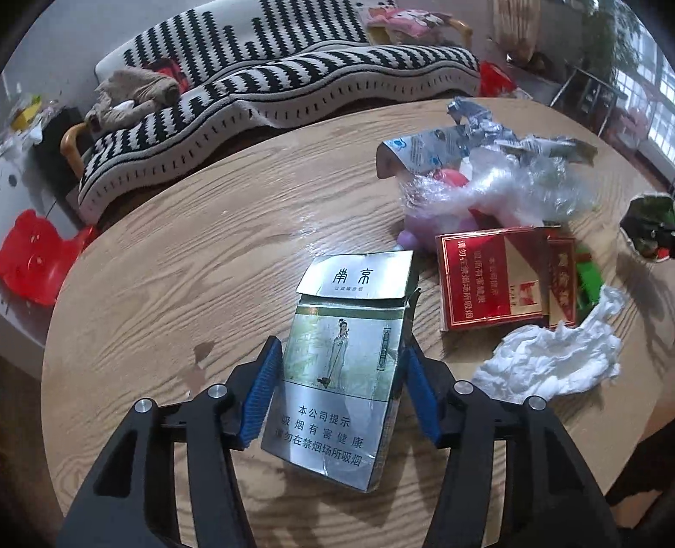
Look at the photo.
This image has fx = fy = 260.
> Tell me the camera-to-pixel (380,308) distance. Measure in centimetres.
10.6
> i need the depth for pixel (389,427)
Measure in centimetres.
8.9
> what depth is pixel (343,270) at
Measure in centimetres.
12.3
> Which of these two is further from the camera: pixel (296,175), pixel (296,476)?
pixel (296,175)
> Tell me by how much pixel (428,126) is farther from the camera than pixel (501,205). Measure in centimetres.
17.8
